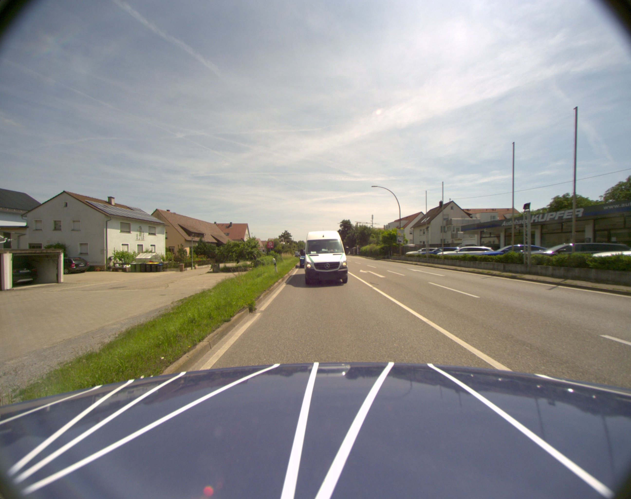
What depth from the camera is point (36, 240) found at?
25841 millimetres

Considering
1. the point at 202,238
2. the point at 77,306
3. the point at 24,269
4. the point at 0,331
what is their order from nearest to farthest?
the point at 0,331, the point at 77,306, the point at 24,269, the point at 202,238

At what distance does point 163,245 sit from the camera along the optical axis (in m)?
36.2

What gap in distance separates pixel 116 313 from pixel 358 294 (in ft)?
29.0

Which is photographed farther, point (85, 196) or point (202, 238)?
point (202, 238)

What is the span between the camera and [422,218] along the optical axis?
57261 millimetres

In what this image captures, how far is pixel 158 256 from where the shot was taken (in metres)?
29.2

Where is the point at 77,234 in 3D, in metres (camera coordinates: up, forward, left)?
(2.04, 25.91, 28.01)

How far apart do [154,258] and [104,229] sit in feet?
19.2

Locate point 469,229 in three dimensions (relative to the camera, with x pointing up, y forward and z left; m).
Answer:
(2.85, 28.68, -19.75)

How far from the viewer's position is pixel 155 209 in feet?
137

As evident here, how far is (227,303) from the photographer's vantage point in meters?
5.91

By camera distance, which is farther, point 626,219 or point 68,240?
point 68,240

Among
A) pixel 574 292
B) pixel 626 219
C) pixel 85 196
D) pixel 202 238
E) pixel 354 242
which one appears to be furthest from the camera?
pixel 354 242

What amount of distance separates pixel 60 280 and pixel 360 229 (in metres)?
62.0

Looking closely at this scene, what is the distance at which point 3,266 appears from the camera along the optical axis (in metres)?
13.2

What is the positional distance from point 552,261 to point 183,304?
16160mm

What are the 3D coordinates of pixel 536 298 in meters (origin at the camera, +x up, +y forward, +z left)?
(-1.42, 6.76, -6.70)

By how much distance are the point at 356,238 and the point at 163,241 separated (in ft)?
189

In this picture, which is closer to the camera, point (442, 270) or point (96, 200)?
point (442, 270)

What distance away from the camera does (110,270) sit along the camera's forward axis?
26085 mm

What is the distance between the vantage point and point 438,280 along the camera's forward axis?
10.9m

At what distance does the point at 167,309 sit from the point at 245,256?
1506cm
